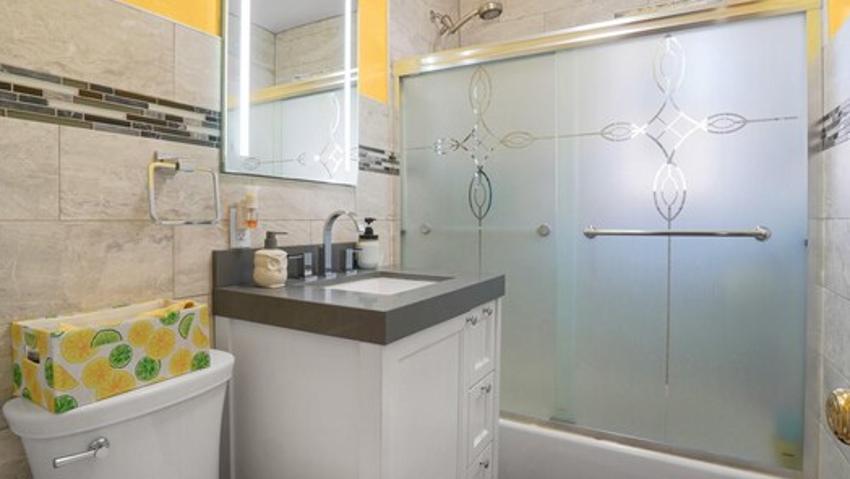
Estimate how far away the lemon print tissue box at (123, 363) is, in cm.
87.3
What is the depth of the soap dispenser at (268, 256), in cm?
130.7
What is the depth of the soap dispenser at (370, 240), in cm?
175.4
